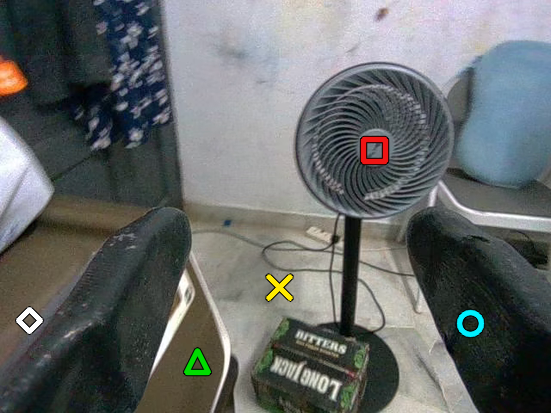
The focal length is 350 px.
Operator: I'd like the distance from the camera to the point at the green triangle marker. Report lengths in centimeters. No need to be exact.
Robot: roughly 32 cm
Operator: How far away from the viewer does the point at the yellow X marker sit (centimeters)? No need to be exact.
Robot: roughly 119 cm
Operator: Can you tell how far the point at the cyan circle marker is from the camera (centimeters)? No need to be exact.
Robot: roughly 7 cm
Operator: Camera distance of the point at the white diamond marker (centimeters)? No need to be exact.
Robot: roughly 24 cm
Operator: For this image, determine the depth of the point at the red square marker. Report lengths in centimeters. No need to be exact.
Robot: roughly 58 cm
